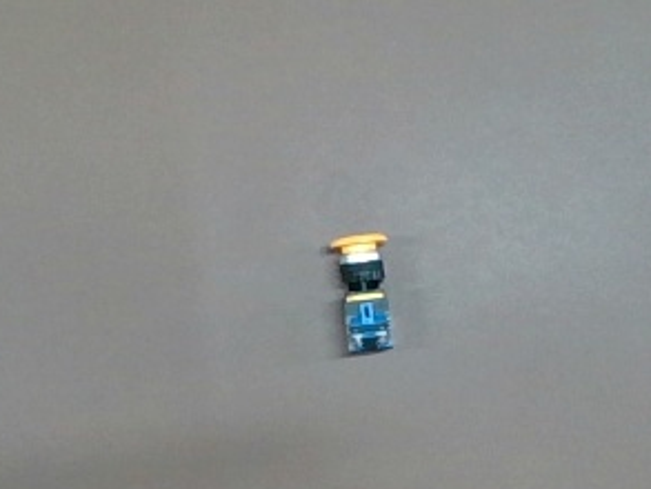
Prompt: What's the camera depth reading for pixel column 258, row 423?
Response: 59.2 cm

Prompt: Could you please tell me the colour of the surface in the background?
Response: The surface is grey.

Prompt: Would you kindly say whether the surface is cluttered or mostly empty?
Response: The surface is mostly empty, with just one small item on it.

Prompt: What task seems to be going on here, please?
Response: Possibly locating or picking up a small part.

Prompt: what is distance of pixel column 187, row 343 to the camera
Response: 59.8 cm

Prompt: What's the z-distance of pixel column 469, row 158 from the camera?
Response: 60.4 cm

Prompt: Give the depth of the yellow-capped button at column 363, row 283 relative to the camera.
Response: 56.9 cm

